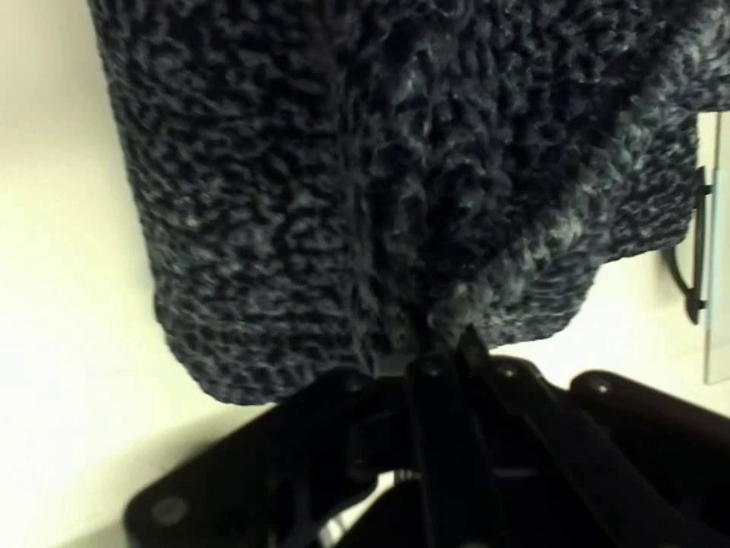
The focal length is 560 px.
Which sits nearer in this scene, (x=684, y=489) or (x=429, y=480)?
(x=429, y=480)

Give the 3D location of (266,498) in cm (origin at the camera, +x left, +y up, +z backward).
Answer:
(1.7, -3.7, -9.2)

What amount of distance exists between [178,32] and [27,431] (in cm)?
31.5

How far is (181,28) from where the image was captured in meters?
0.16

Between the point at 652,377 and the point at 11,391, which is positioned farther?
the point at 652,377

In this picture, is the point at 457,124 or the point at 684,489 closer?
the point at 684,489

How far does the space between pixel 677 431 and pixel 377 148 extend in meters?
0.09

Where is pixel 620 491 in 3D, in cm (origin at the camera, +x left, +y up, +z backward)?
(-3.8, -3.2, -8.5)

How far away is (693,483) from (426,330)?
6.4 centimetres

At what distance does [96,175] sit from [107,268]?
0.06 metres

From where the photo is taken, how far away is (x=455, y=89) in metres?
0.16

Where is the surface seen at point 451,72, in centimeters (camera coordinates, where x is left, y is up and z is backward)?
(-2.4, 5.6, -15.8)

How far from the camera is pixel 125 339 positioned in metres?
0.37

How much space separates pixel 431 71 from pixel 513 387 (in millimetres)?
86

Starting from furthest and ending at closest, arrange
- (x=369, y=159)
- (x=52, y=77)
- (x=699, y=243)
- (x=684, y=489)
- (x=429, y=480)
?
(x=699, y=243), (x=52, y=77), (x=369, y=159), (x=684, y=489), (x=429, y=480)

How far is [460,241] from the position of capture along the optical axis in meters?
0.15

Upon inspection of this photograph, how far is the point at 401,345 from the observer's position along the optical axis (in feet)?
0.50

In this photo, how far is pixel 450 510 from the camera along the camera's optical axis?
0.08 metres

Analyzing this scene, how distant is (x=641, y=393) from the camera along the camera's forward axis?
0.12 metres

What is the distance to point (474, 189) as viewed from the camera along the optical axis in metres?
0.15

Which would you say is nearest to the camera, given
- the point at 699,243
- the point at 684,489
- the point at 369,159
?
the point at 684,489

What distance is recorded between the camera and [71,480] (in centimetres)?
37.7

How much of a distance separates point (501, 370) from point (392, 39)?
0.298ft
